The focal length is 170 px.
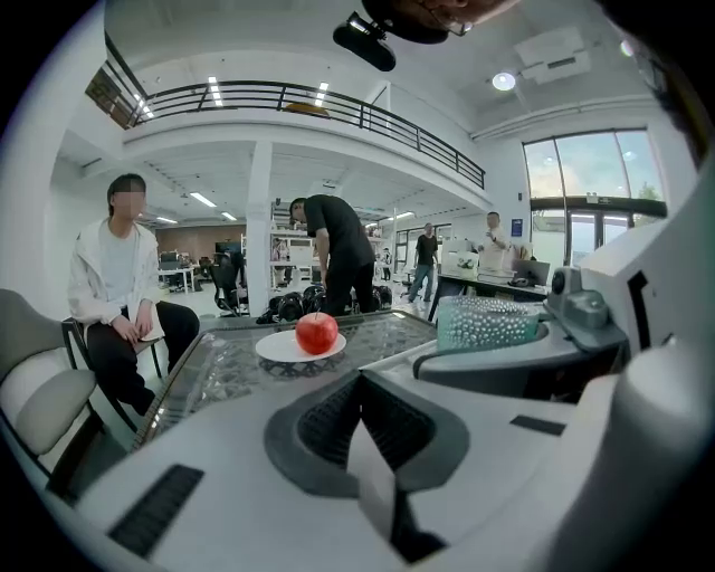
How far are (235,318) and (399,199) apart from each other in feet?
15.471

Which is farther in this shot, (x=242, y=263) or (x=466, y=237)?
(x=466, y=237)

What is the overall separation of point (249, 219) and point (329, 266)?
4.673ft

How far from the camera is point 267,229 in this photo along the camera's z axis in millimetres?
1926

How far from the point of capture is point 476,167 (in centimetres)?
337.7

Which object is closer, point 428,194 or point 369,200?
point 428,194

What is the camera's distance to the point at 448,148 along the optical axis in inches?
115.09

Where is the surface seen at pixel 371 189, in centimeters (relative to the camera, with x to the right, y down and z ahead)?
(32.3, -244.2, 383.4)

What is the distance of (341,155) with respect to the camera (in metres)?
2.092

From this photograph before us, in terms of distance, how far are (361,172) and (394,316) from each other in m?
2.996

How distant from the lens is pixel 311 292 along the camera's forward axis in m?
2.096

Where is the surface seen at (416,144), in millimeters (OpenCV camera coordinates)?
(1147, -2852, 2674)

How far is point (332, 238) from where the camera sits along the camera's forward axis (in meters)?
1.149

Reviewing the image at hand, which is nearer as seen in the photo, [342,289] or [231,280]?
[342,289]

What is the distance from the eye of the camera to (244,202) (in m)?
4.392

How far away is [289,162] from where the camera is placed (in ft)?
8.455

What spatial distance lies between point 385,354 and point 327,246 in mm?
932

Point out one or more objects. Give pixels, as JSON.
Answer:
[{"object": "cup", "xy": [486, 323]}]
